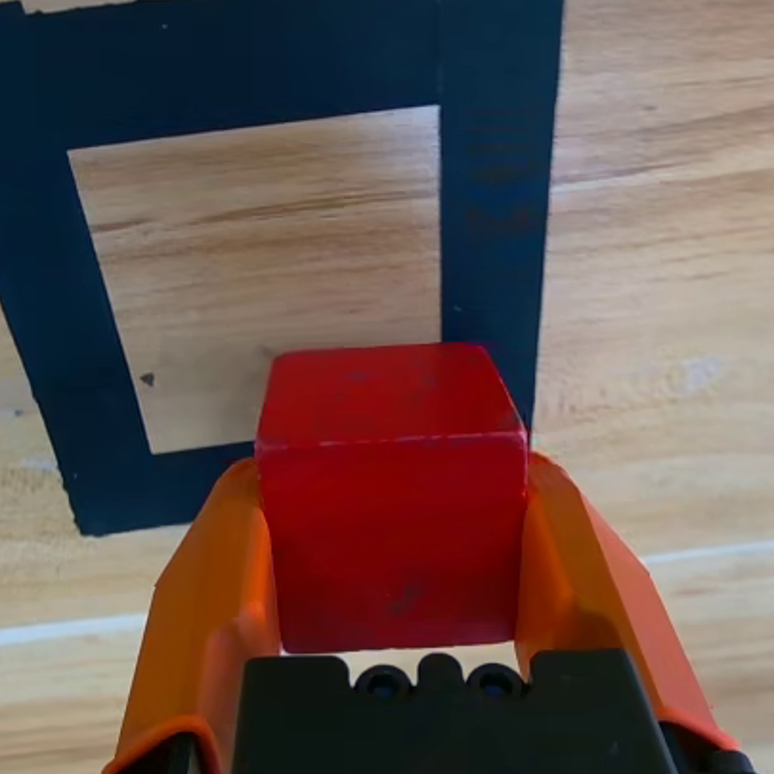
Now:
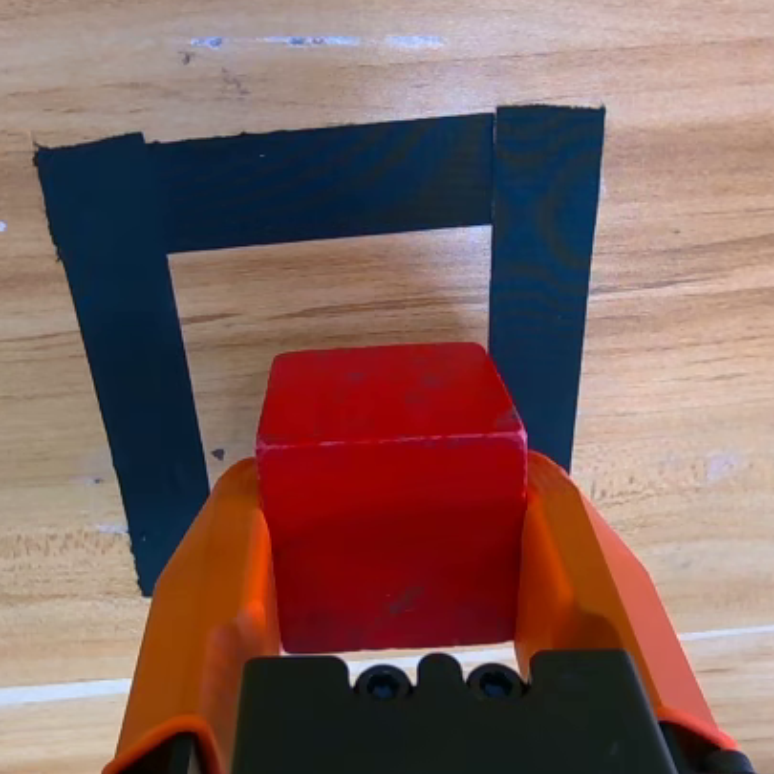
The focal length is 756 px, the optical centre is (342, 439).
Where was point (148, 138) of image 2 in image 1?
[28, 7]
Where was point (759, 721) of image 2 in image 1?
[738, 640]
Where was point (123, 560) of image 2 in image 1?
[56, 498]
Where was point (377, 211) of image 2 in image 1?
[304, 91]
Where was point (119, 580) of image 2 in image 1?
[54, 519]
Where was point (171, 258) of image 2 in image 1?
[72, 156]
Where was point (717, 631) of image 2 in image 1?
[695, 551]
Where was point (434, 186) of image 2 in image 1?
[369, 59]
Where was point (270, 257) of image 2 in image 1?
[185, 150]
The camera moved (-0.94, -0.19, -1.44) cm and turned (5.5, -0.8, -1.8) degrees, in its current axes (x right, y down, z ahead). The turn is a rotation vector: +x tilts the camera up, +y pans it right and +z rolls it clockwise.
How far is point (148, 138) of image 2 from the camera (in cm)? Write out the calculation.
Same point in image 1: (28, 7)
Lens distortion: small
Without the rotation = (28, 7) rotated by (-5.5, 0.8, 1.8) degrees = (67, 92)
Disparity in x = 67 - 148 = -81 px
Pixels from centre = 67 - 342 = -275 px
Depth = (focal length × move right - pixels from centre × move ahead) / disparity = (756 × (-0.94) - (-275) × (-1.44)) / (-81) = (-710.64 - 396) / (-81) = -1106.64 / (-81) = 13.7 cm
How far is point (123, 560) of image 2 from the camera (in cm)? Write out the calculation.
Same point in image 1: (56, 498)
Lens distortion: small
Without the rotation = (56, 498) rotated by (-5.5, 0.8, 1.8) degrees = (62, 562)
Disparity in x = 62 - 123 = -61 px
Pixels from centre = 62 - 342 = -280 px
Depth = (focal length × move right - pixels from centre × move ahead) / disparity = (756 × (-0.94) - (-280) × (-1.44)) / (-61) = (-710.64 - 403.2) / (-61) = -1113.84 / (-61) = 18.3 cm
